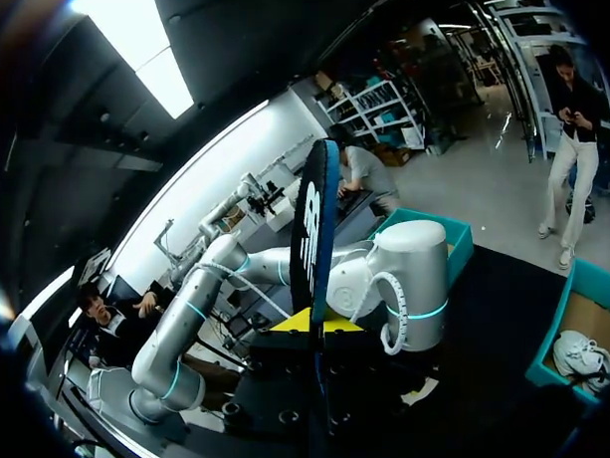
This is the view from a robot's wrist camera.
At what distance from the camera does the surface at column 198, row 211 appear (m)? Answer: 4.26 meters
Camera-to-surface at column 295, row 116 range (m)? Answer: 4.47 meters
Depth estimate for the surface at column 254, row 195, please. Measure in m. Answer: 1.67 meters
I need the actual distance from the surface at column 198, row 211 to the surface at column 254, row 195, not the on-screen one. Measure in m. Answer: 3.26 meters
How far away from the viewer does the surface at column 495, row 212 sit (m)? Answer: 1.33 meters
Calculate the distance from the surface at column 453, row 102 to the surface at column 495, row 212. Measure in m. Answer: 4.30 meters
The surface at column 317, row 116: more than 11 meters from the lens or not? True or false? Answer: false
